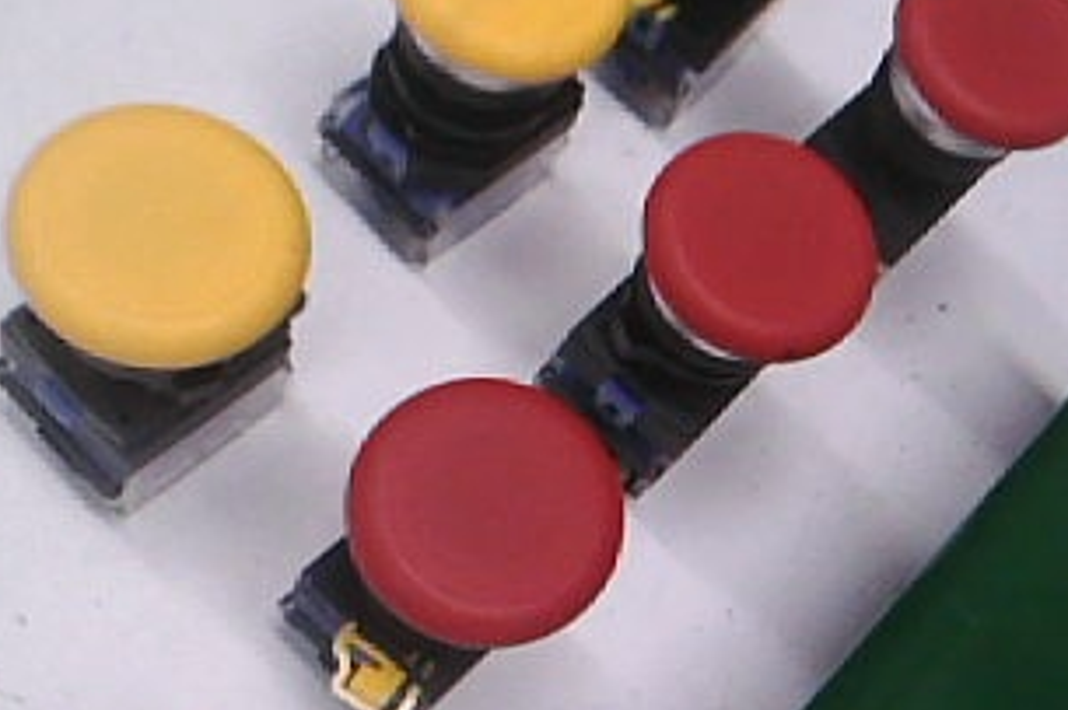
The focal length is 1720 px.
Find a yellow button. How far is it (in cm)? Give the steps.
Pixel: (162, 236)
Endpoints: (159, 106), (159, 368)
Size in pixels = 368 − 106 = 262 px
Real size ≈ 3.7 cm
Depth = focal length × real size ÷ size in pixels = 1720 × 3.7 ÷ 262 = 24.3 cm
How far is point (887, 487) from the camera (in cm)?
34.2
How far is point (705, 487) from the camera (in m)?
0.329
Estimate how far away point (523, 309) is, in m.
0.330
